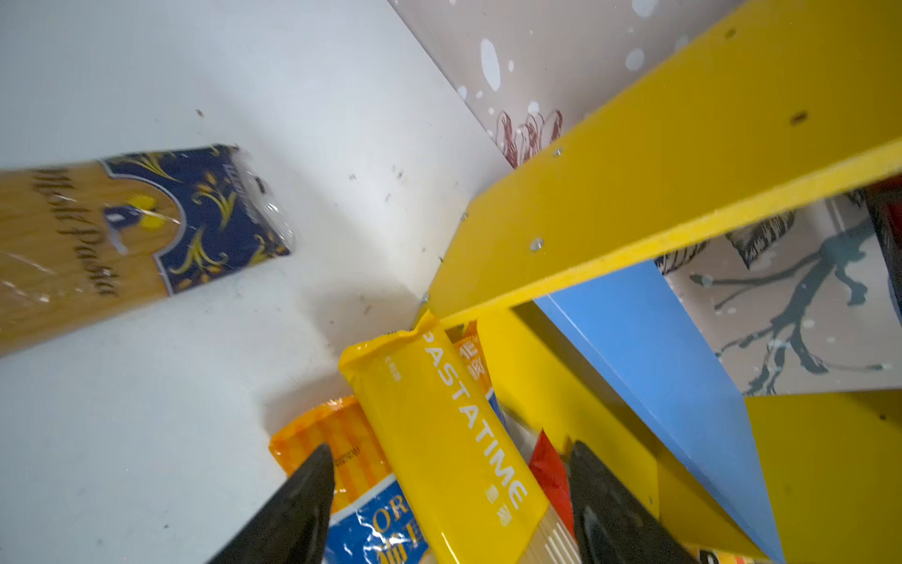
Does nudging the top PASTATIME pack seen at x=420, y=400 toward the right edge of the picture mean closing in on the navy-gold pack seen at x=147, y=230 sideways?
No.
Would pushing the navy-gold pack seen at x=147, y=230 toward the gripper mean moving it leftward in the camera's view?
No.
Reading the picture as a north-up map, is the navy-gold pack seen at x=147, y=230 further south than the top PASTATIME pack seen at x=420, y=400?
No.
